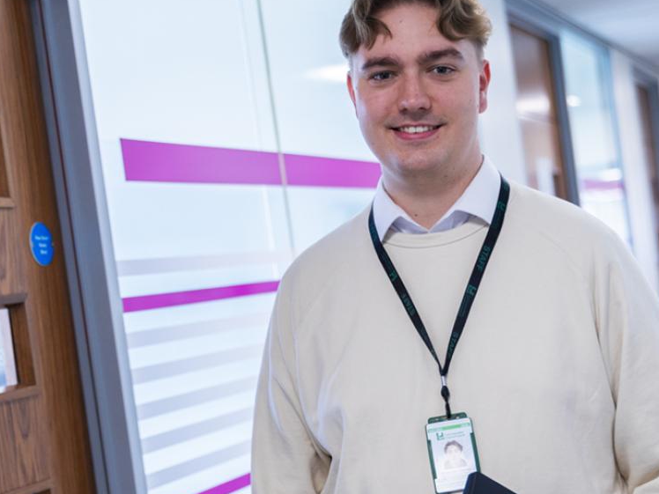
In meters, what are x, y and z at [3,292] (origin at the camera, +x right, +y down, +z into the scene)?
(-0.61, 0.09, 2.05)

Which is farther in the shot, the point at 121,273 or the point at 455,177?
the point at 121,273

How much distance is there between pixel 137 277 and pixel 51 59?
0.49 meters

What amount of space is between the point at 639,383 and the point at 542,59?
4.31 meters

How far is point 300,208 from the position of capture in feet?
10.2

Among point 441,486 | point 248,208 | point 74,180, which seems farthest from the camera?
point 248,208

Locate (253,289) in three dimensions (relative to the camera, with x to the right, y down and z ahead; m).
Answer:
(-0.19, 0.11, 2.79)

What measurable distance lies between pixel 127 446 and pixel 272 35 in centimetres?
132

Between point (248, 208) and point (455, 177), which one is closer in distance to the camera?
point (455, 177)

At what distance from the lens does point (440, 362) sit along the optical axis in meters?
1.57

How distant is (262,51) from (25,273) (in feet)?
3.71

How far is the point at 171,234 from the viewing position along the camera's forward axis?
2493 millimetres

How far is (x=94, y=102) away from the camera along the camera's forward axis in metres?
2.31

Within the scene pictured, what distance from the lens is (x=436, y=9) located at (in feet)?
5.34

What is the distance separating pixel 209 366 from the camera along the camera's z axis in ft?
8.47

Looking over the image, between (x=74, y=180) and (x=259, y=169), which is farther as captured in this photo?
(x=259, y=169)

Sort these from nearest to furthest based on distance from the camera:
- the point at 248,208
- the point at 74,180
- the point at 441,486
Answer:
the point at 441,486
the point at 74,180
the point at 248,208

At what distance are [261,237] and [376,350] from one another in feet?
4.20

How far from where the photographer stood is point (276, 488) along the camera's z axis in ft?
5.50

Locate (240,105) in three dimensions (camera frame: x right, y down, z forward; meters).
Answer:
(-0.23, -0.37, 2.85)

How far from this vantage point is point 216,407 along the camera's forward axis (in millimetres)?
2592

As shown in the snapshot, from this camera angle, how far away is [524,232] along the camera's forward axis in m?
1.62

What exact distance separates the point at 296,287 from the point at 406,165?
284mm
